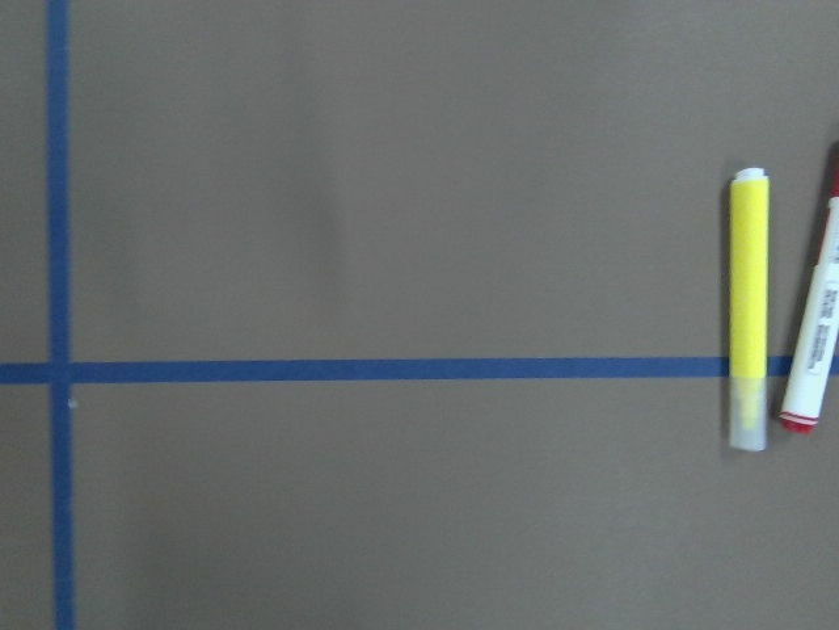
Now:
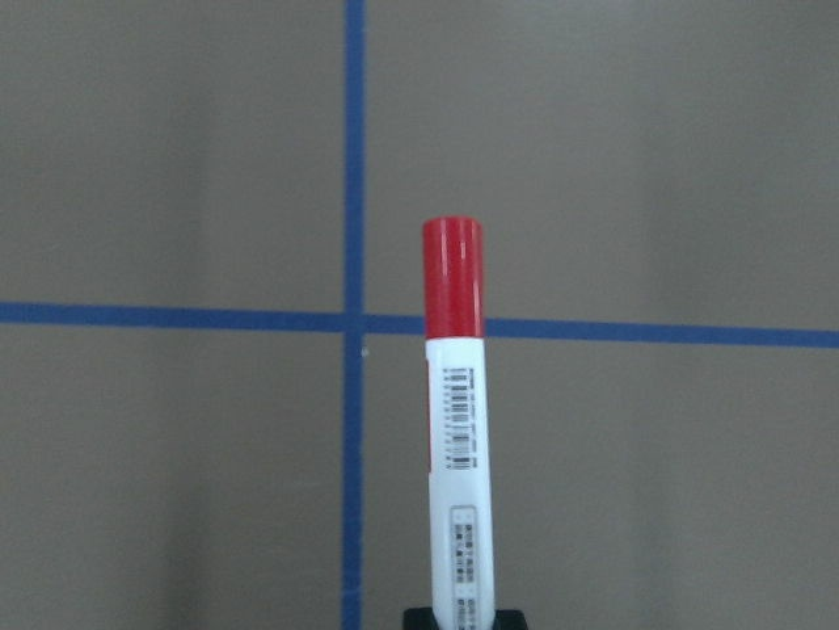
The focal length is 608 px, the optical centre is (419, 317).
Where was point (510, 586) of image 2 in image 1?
out of view
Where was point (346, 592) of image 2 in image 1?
out of view
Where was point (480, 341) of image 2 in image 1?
moved
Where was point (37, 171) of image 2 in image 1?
out of view
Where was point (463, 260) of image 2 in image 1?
moved
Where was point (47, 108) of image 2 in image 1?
out of view
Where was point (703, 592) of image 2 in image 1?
out of view
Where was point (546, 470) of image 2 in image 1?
[243, 551]
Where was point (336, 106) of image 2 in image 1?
out of view
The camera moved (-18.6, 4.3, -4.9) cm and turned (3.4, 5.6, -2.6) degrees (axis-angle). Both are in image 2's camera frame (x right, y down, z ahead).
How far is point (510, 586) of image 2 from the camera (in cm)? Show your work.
Same point in image 1: out of view, so can't triangulate
Estimated depth ≈ 32.4 cm
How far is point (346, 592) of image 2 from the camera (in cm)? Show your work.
Same point in image 1: out of view, so can't triangulate
Estimated depth ≈ 31.0 cm
